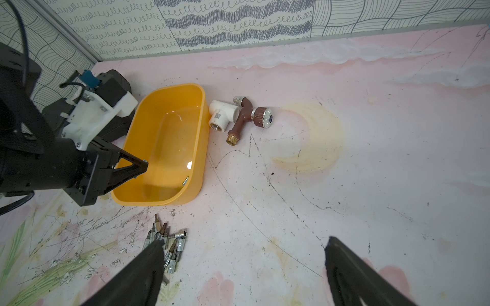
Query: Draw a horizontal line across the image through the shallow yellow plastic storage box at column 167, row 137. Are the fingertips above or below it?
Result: below
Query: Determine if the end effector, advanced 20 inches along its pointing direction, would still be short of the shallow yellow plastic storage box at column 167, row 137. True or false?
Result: false
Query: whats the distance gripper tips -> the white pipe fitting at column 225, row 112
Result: 29.6 centimetres
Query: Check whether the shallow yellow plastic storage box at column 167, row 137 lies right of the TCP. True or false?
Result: false
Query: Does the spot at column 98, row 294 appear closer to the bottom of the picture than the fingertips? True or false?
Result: true
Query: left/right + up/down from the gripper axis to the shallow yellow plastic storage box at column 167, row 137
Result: 18.2 centimetres to the left, 7.1 centimetres down
